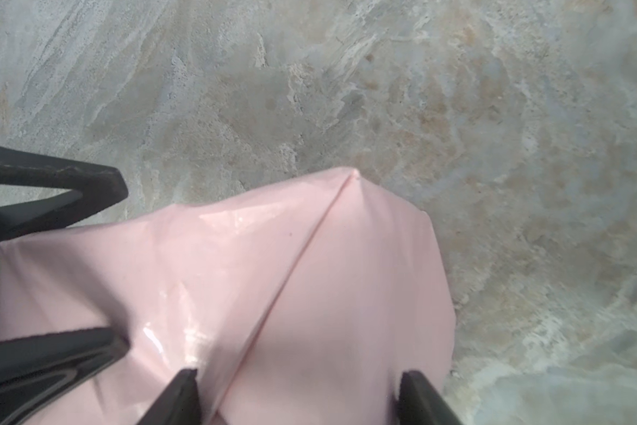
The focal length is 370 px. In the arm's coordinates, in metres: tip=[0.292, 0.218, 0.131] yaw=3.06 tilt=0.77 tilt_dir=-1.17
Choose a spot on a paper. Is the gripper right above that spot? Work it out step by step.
Paper: at (343, 263)
Where the gripper would land: (295, 391)
Error right in the picture ≈ 0.015 m
Error up in the picture ≈ 0.030 m
Picture right, in the arm's axes = (cos(yaw), sin(yaw)) = (cos(3.06), sin(3.06)) = (-0.997, 0.082)
Picture up, in the arm's axes = (-sin(yaw), cos(yaw)) = (-0.082, -0.997)
Move = error right × picture right + error up × picture up = 0.015 × (-0.997, 0.082) + 0.030 × (-0.082, -0.997) = (-0.017, -0.029) m
Goal = tip + move = (0.292, 0.218) + (-0.017, -0.029) = (0.275, 0.189) m
Distance to move = √((-0.017)² + (-0.029)²) = 0.034 m
Lined up (within 0.02 m)? 0.034 ≥ 0.02, so no
